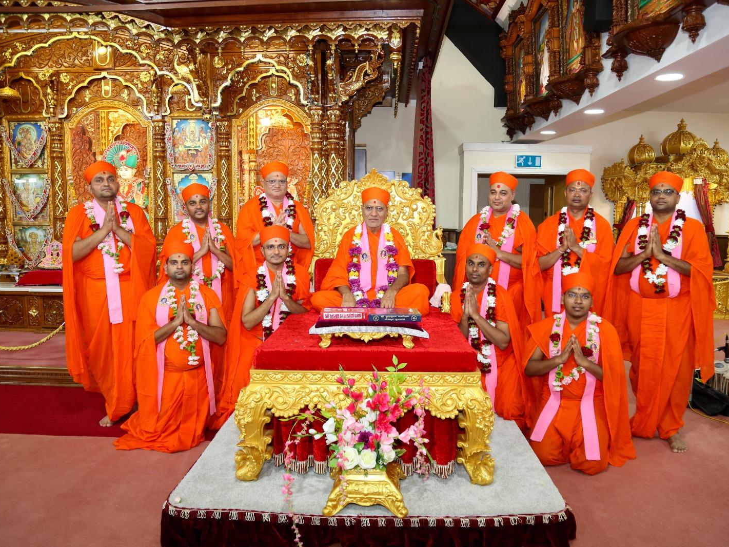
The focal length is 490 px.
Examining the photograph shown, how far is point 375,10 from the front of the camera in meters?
6.07

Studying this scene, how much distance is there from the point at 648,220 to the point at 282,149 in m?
5.24

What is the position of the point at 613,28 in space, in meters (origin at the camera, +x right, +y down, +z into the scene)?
(2.65, -2.60, 5.14)

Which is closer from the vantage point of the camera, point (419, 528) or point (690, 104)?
point (419, 528)

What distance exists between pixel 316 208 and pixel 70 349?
2662 millimetres

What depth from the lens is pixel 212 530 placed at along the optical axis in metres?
2.83

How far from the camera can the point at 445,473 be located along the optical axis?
308 centimetres

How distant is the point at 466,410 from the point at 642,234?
2654mm

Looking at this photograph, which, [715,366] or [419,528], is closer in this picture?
[419,528]

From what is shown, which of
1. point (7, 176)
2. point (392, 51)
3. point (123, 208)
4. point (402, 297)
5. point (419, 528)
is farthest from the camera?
point (7, 176)

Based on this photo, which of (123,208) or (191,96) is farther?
(191,96)

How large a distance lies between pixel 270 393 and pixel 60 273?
245 inches

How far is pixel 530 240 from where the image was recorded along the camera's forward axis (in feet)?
15.2

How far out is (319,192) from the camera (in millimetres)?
7512

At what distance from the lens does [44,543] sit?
296 cm

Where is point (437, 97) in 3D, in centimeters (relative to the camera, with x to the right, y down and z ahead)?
(161, -387, 1075)

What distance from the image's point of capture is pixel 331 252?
4.82 meters

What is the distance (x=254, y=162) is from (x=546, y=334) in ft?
17.9

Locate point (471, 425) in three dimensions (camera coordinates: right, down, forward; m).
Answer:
(0.64, 0.90, 2.89)

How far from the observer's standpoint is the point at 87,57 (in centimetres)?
770

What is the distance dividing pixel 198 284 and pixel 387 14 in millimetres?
4152

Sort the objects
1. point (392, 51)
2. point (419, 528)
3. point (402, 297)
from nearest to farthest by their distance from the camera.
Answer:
1. point (419, 528)
2. point (402, 297)
3. point (392, 51)

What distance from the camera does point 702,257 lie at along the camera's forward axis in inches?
161
